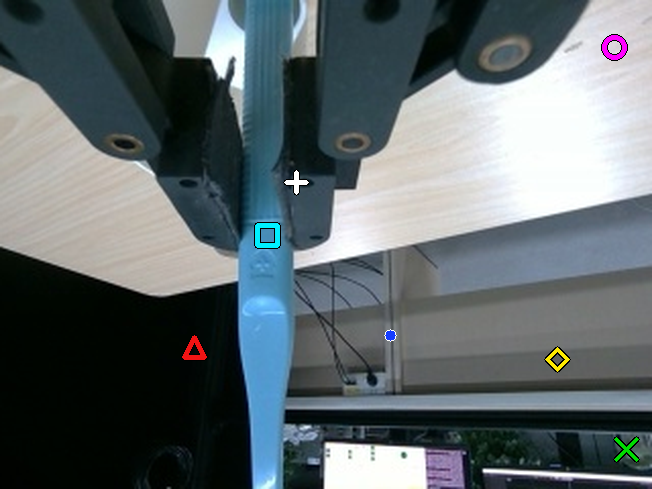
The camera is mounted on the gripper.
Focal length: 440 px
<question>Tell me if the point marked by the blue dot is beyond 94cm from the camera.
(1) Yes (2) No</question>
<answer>1</answer>
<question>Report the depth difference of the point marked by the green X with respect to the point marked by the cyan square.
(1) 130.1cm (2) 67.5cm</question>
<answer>1</answer>
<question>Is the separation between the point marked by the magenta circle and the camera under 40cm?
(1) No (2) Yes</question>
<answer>2</answer>
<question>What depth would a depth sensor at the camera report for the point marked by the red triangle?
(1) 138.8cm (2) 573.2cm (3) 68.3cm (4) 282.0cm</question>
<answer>1</answer>
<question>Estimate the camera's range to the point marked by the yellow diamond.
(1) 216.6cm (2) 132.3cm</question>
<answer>2</answer>
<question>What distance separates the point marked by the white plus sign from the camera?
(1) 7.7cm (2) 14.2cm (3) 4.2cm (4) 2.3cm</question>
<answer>1</answer>
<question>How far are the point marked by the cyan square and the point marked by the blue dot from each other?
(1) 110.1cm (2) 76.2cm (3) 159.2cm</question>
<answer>3</answer>
